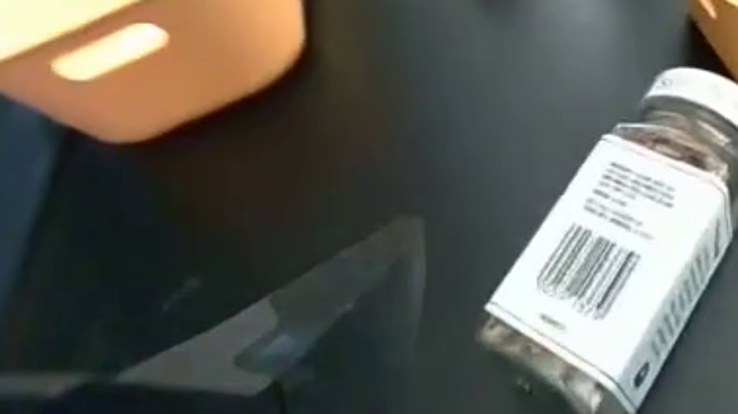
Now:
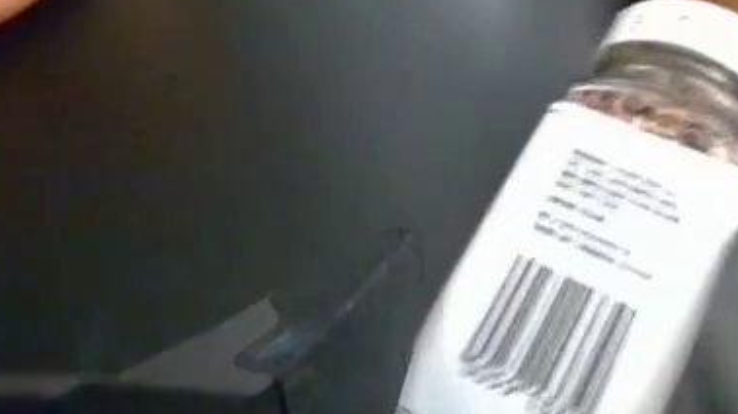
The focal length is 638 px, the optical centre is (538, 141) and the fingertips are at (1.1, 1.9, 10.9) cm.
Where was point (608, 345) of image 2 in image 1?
[621, 274]
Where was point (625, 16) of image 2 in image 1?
[658, 78]
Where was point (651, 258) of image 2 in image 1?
[653, 227]
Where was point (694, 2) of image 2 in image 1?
[698, 71]
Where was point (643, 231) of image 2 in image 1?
[649, 212]
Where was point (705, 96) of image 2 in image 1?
[705, 132]
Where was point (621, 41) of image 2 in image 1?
[653, 95]
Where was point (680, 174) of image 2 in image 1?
[677, 179]
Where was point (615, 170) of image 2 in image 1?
[636, 175]
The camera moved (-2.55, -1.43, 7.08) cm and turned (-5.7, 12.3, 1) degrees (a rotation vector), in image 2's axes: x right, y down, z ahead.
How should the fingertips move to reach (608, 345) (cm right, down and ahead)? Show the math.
Match in image 1: (621, 274)
Lens distortion: small
Corrected for the turn = (621, 274) rotated by (5.7, -12.3, -1) degrees = (485, 208)
Disparity in y = 208 - 345 = -137 px
Pixels from centre = 208 - 141 = 67 px
Depth = (focal length * move down - pixels from centre * move ahead) / disparity = (638 * (-1.43) - 67 * 7.08) / (-137) = (-912.34 - 474.36) / (-137) = -1386.7 / (-137) = 10.1 cm
Right of the camera = (x - centre x) * depth / focal length = (608 - 538) * 10.1 / 638 = 1.1 cm
Down from the camera = (y - centre y) * depth / focal length = (345 - 141) * 10.1 / 638 = 3.2 cm
Offset = (right, down, depth) - fingertips = (1.1, 3.2, 10.1) - (1.1, 1.9, 10.9) = (0.0, 1.3, -0.8) cm
Would the fingertips close on that exact spot? maybe
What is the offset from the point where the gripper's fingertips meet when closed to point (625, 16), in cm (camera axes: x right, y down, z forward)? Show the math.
Match in image 1: (658, 78)
Lens distortion: small
Corrected for the turn = (658, 78) rotated by (5.7, -12.3, -1) degrees = (519, 14)
Disparity in x = 519 - 625 = -106 px
Pixels from centre = 519 - 538 = -19 px
Depth = (focal length * move right - pixels from centre * move ahead) / disparity = (638 * (-2.55) - (-19) * 7.08) / (-106) = (-1626.9 - (-134.52)) / (-106) = -1492.38 / (-106) = 14.1 cm
Right of the camera = (x - centre x) * depth / focal length = (625 - 538) * 14.1 / 638 = 1.9 cm
Down from the camera = (y - centre y) * depth / focal length = (16 - 141) * 14.1 / 638 = -2.8 cm
Offset = (right, down, depth) - fingertips = (1.9, -2.8, 14.1) - (1.1, 1.9, 10.9) = (0.8, -4.7, 3.2) cm
Would the fingertips close on that exact spot? no
